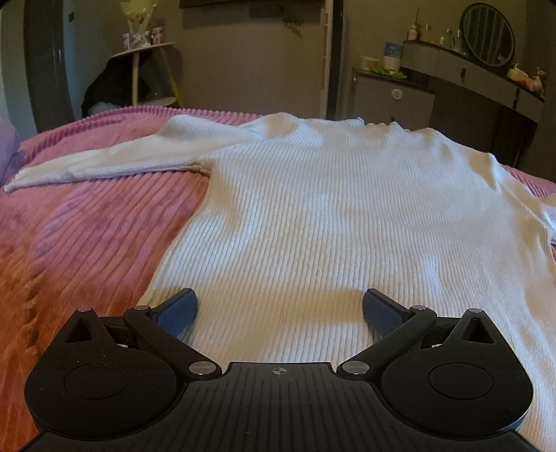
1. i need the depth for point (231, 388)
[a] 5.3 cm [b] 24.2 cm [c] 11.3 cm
a
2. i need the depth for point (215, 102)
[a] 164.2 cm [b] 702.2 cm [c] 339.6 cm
a
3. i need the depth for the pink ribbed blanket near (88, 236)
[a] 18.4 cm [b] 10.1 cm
a
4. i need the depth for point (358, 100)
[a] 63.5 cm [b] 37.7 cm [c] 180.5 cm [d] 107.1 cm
d
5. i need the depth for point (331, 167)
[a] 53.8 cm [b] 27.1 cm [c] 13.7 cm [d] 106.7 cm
b
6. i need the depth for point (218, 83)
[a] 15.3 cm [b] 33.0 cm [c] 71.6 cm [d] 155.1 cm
d
